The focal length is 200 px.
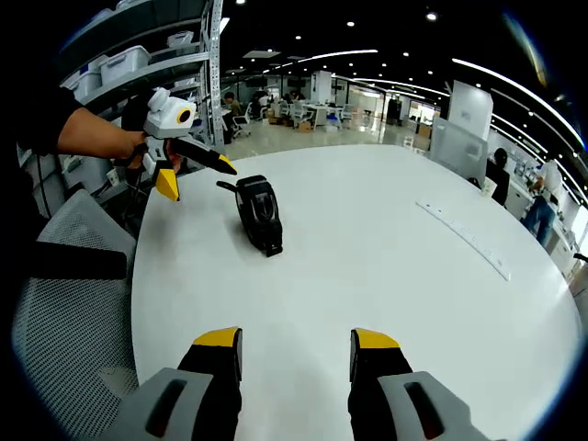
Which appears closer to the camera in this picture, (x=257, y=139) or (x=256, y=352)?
(x=256, y=352)

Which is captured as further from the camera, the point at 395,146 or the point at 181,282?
the point at 395,146

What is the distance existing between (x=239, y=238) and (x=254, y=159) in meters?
0.367

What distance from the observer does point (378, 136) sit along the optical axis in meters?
4.051

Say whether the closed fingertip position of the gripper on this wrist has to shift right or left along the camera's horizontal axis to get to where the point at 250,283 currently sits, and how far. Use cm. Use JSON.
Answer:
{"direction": "left", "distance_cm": 6.1}

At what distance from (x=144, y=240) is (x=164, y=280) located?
4.98 inches

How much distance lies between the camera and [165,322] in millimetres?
173

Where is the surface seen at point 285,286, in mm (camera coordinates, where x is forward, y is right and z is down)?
(227, -14, 63)

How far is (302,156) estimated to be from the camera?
0.583 m

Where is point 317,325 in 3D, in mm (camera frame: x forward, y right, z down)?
(189, 21, 97)

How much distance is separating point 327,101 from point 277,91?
1629 mm

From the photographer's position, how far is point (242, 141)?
11.305ft

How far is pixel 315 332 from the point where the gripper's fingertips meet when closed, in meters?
0.072

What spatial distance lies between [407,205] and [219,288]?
407 mm

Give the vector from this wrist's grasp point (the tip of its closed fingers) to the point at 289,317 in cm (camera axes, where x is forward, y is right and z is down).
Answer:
(7.0, -1.2, 2.8)

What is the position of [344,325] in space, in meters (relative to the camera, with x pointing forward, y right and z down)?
(0.189, 0.050, 0.099)

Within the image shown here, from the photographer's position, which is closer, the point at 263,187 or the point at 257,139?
the point at 263,187

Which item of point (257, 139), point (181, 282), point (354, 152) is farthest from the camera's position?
point (257, 139)

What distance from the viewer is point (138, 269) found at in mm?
225

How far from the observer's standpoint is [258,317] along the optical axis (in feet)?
0.635

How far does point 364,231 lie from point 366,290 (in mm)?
116

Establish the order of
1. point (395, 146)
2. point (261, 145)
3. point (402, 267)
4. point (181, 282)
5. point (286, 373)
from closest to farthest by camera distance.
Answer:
point (286, 373)
point (181, 282)
point (402, 267)
point (395, 146)
point (261, 145)

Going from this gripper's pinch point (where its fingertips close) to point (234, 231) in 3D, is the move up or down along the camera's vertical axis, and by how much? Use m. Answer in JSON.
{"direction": "up", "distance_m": 0.066}

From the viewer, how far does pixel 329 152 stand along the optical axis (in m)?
0.635

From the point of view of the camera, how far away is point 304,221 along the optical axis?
323 mm

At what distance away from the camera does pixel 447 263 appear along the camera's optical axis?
25.7cm

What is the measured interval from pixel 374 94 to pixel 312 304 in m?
6.800
